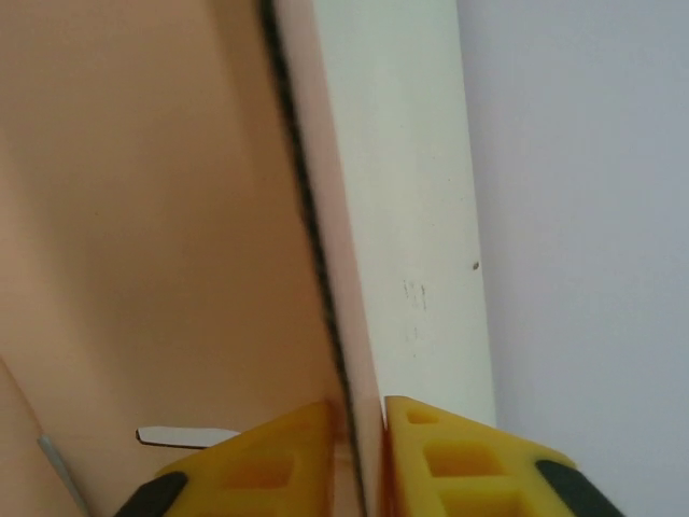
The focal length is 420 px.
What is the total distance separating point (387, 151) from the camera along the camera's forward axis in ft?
0.903

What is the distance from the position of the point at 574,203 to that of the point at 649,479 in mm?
275

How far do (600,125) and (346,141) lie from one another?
0.709 ft

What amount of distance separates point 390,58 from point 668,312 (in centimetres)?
29.7

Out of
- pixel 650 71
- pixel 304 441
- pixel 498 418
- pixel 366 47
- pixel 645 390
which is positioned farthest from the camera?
pixel 498 418

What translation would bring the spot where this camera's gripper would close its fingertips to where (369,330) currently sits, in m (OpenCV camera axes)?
(0.014, 0.010, 0.170)

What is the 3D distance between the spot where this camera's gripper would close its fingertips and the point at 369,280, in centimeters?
17.1

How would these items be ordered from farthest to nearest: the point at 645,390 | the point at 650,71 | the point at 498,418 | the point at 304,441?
the point at 498,418 → the point at 645,390 → the point at 650,71 → the point at 304,441

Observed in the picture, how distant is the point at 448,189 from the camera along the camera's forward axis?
355mm

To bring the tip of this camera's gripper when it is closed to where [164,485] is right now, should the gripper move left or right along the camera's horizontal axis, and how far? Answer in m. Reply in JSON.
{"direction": "left", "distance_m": 0.028}

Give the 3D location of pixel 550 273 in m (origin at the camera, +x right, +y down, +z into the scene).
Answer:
(0.186, 0.014, 0.382)

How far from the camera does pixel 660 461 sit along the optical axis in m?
0.380

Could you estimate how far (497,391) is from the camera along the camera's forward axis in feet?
1.517

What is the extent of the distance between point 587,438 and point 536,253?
0.198 meters

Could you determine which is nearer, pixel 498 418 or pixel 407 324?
pixel 407 324

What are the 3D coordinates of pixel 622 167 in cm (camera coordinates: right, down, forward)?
(21.3, -7.0, 32.2)

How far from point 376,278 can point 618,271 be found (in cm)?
22.2

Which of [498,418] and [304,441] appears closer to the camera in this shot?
[304,441]

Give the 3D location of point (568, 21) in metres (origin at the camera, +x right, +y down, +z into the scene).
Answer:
(0.166, -0.177, 0.311)

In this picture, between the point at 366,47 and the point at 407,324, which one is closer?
the point at 366,47

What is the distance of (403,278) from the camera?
0.984 ft

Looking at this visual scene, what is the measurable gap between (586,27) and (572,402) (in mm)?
332

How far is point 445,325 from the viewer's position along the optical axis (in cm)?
36.1

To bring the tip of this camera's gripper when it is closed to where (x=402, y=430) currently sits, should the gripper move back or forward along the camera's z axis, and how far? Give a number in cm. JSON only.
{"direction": "back", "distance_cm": 1.9}

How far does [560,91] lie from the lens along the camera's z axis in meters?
0.329

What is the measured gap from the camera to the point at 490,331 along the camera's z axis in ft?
1.457

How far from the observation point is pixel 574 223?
1.167 feet
